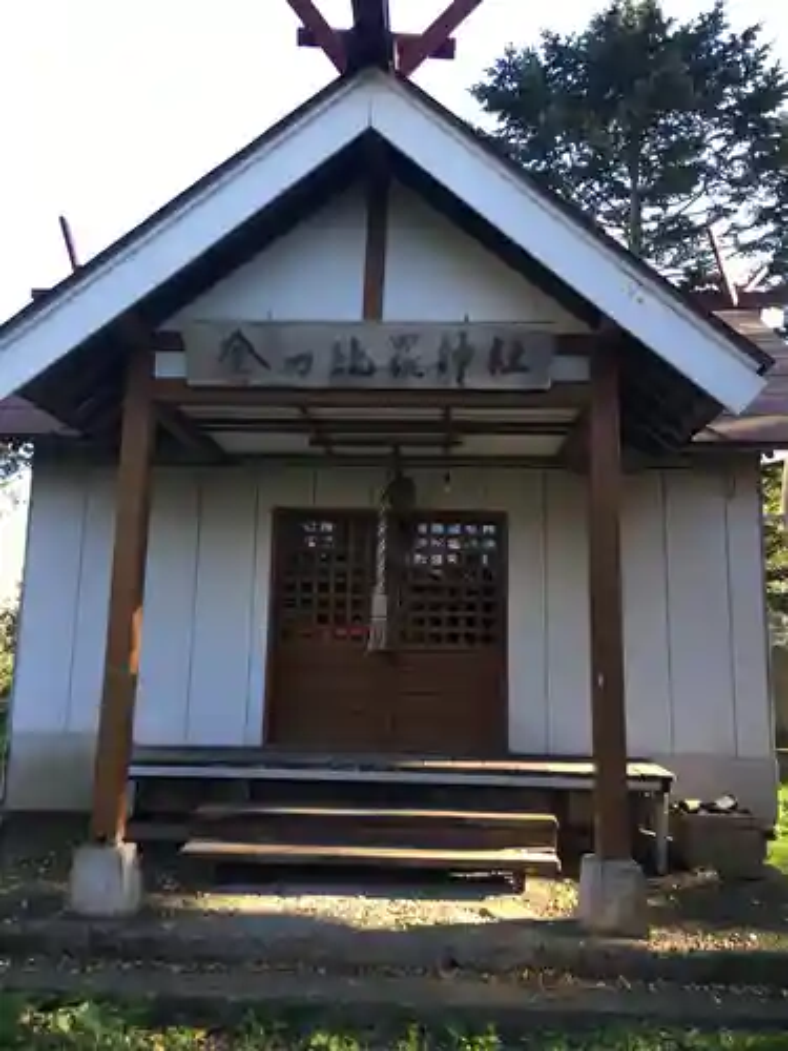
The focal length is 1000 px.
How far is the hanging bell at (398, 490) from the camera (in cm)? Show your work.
Endpoints: (400, 471), (400, 513)
Real span ≈ 31.2 cm
Span in pixels = 513 - 471 = 42 px
Distance = focal length * real span / span in pixels = 1000 * 31.2 / 42 = 742.9 cm
